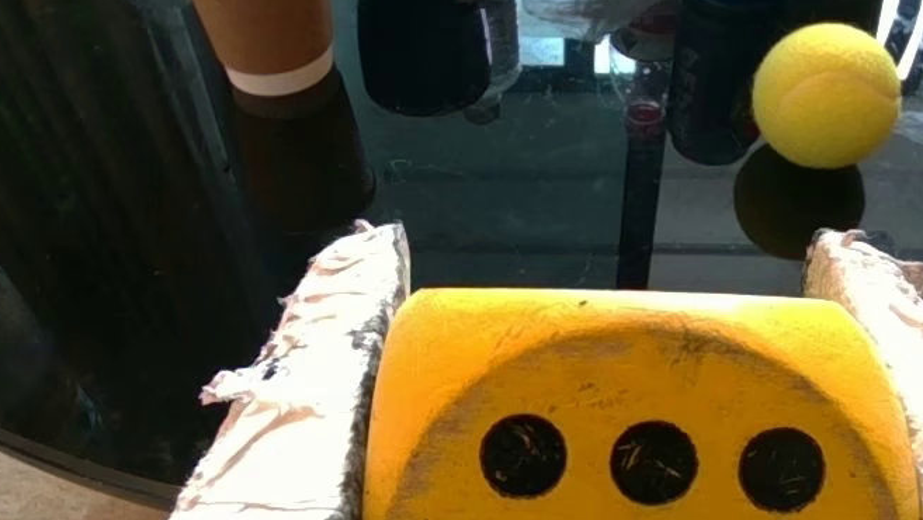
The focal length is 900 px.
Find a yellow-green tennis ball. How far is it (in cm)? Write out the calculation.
Position in the image: (826, 79)
Edge pixels: (752, 96), (899, 96)
Span in pixels = 899 - 752 = 147 px
Real span ≈ 6.4 cm
Depth = focal length × real span / span in pixels = 900 × 6.4 / 147 = 39.2 cm
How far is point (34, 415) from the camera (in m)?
0.351
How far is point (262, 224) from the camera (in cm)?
41.8
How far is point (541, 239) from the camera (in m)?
0.411
